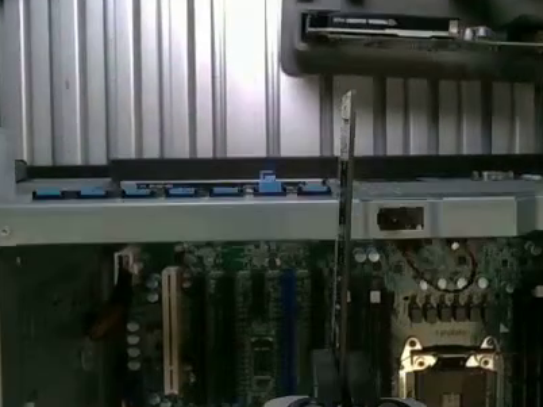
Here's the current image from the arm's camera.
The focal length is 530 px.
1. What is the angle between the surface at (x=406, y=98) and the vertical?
About 90°.
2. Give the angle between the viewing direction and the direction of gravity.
About 6°.
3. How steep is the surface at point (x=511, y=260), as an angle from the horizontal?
About 2°.
